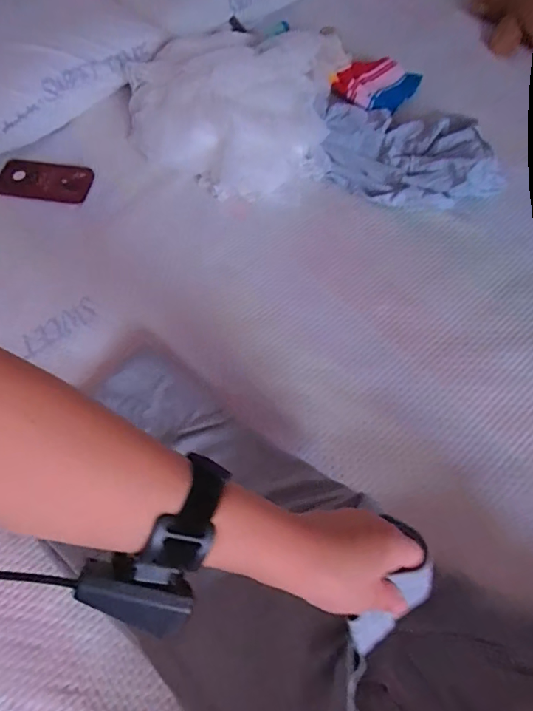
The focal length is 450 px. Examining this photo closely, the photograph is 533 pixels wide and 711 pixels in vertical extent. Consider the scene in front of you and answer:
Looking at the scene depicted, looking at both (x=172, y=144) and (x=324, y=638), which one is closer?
(x=324, y=638)

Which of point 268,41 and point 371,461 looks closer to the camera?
point 371,461

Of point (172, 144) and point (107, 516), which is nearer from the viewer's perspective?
point (107, 516)

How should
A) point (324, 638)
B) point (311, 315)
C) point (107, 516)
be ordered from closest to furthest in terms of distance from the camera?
point (107, 516) → point (324, 638) → point (311, 315)

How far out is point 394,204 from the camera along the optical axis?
748mm

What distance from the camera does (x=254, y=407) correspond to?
1.899ft

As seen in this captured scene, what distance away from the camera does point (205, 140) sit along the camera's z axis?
0.741 meters

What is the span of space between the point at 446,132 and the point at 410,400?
492 mm

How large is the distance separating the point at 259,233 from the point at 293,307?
150mm

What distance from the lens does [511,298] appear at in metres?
0.668

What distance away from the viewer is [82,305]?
718 mm

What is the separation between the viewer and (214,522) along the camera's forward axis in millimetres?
257

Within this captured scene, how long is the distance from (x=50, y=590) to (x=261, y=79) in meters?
0.848

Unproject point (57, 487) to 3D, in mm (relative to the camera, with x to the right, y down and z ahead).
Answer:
(-102, 65, 221)

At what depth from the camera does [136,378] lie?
597 mm

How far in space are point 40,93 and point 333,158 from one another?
1.874 ft

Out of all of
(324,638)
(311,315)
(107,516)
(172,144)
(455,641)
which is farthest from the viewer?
(172,144)

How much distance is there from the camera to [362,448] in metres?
0.559

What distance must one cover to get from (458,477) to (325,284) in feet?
1.099

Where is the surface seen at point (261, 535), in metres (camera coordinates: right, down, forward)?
(-0.003, 0.108, 0.270)

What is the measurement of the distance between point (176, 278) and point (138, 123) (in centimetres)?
34.5

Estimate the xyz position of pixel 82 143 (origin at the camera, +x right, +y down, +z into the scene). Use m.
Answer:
(-0.357, -0.411, 0.871)

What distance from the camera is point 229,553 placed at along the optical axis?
0.874 ft
